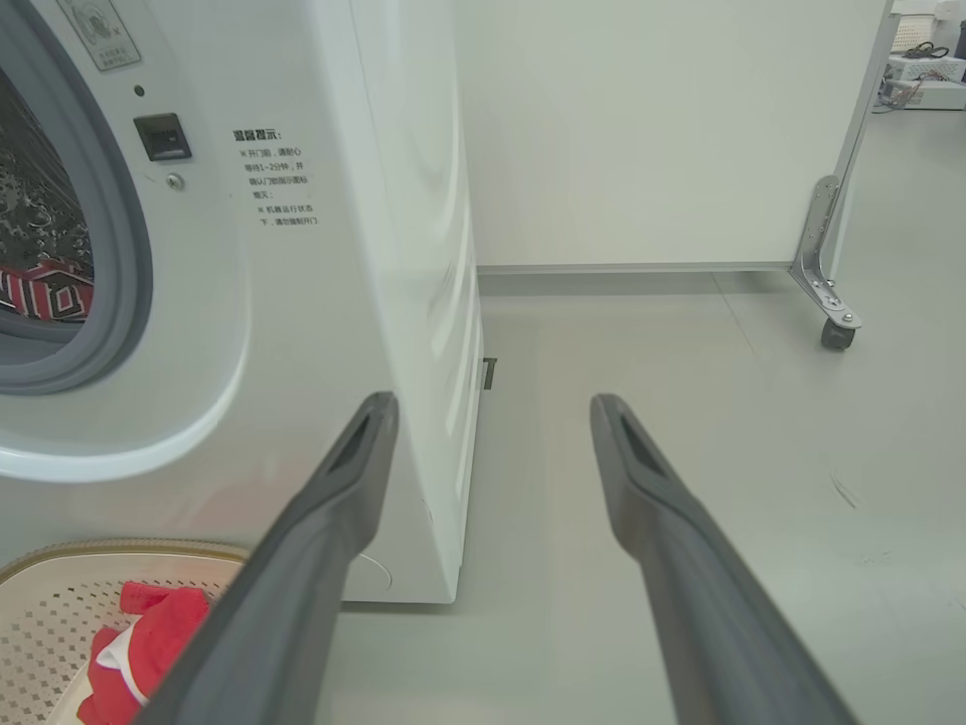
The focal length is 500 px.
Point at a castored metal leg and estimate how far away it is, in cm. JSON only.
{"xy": [808, 265], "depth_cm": 84.6}
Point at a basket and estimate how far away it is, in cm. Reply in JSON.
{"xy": [7, 678], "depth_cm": 40.2}
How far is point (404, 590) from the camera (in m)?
0.461
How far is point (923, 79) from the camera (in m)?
1.895
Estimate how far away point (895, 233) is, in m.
1.043
